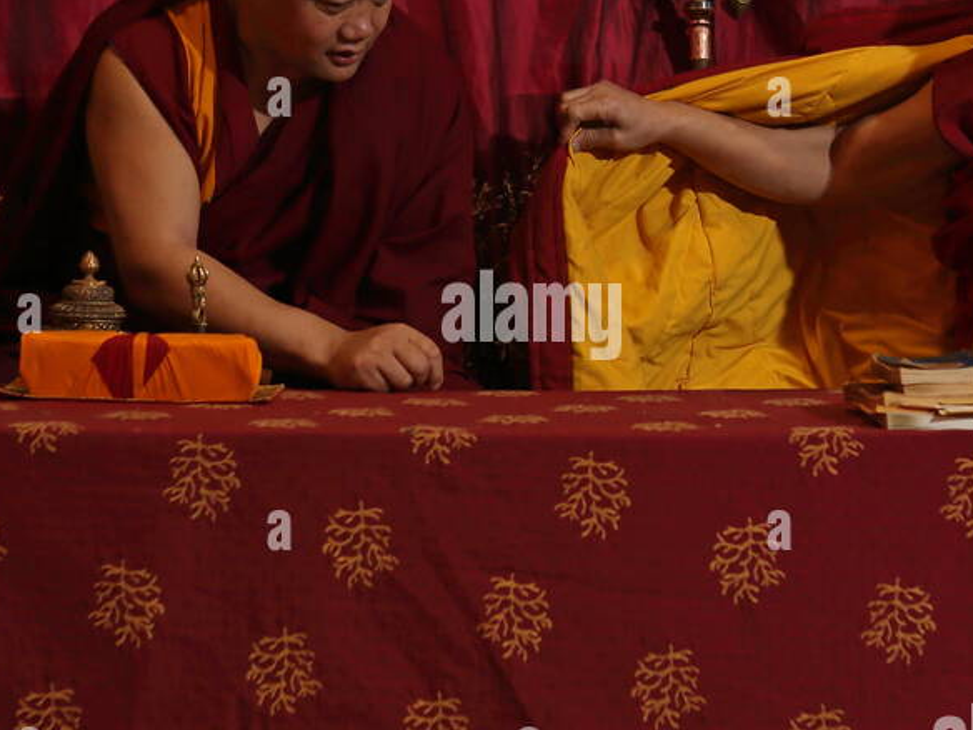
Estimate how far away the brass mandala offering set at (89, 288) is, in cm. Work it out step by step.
Edge pixels: (46, 316), (127, 316)
Real span ~ 12.3 cm
Span in pixels = 127 - 46 = 81 px
Focal length ~ 1970 px
Distance = focal length * real span / span in pixels = 1970 * 12.3 / 81 = 299.1 cm
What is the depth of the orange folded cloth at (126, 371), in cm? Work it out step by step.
Edge pixels: (18, 365), (264, 369)
Real span ~ 35.5 cm
Span in pixels = sqrt((264 - 18)**2 + (369 - 365)**2) = 246 px
Distance = focal length * real span / span in pixels = 1970 * 35.5 / 246 = 284.3 cm
